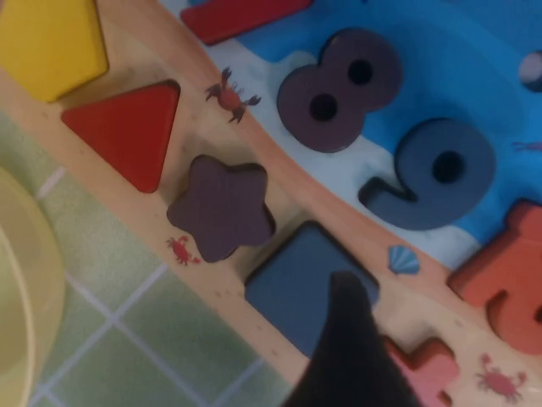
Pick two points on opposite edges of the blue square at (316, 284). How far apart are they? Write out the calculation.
Real size ≈ 3.6 cm
Edge pixels: (275, 326), (348, 253)
Size in the image = √((348 − 275)² + (326 − 253)²) = 103 px
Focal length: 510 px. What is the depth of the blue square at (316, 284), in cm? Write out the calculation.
Depth = focal length × real size ÷ size in the image = 510 × 3.6 ÷ 103 = 17.8 cm
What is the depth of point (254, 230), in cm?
17.1
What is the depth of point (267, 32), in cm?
16.7
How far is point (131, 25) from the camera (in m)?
0.17
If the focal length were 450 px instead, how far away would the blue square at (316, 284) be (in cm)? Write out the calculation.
Depth = focal length × real size ÷ size in the image = 450 × 3.6 ÷ 103 = 15.7 cm
